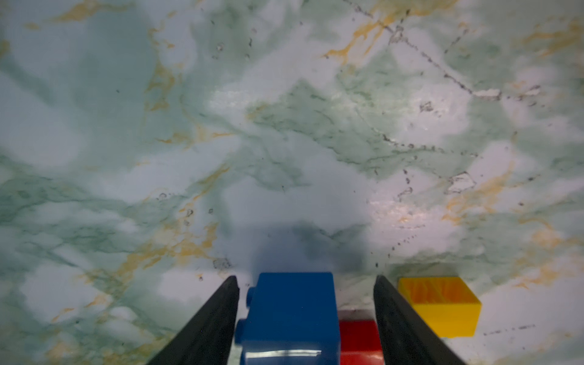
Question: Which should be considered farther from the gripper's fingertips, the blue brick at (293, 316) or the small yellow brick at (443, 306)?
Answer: the small yellow brick

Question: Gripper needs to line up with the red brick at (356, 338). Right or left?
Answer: right

